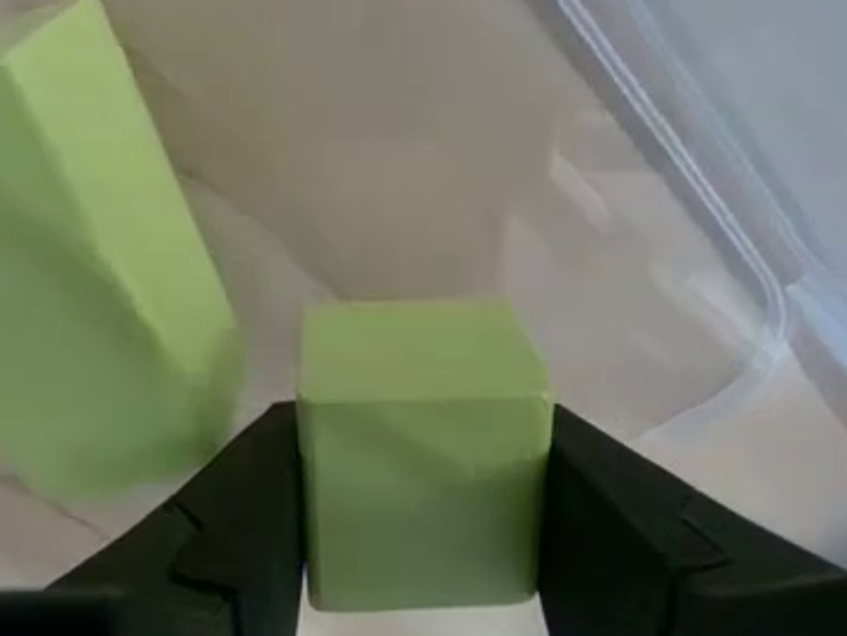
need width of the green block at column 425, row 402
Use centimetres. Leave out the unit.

2.8

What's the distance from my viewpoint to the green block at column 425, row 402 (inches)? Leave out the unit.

3.1

